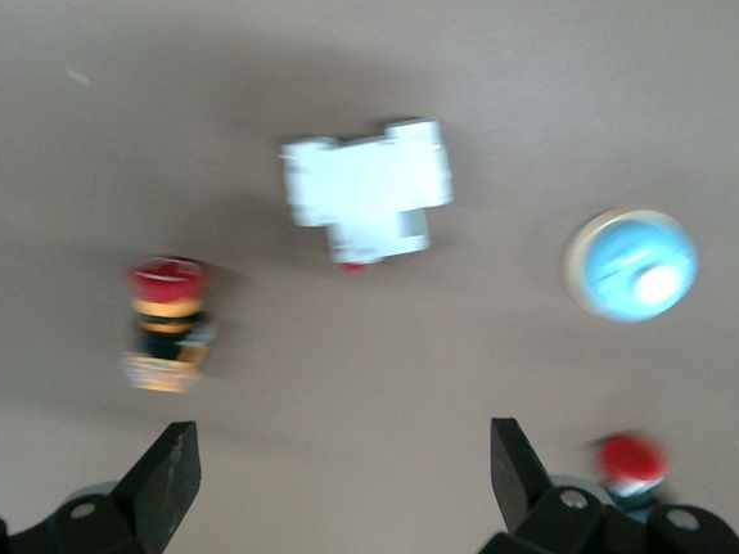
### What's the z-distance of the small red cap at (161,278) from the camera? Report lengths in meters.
Roughly 0.282 meters from the viewpoint.

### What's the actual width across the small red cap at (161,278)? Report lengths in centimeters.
It's about 4.2 centimeters across.

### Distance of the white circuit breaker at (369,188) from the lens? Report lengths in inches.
The white circuit breaker at (369,188) sits about 10.1 inches away.

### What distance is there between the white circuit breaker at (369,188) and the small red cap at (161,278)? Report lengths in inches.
Roughly 5.1 inches in a straight line.

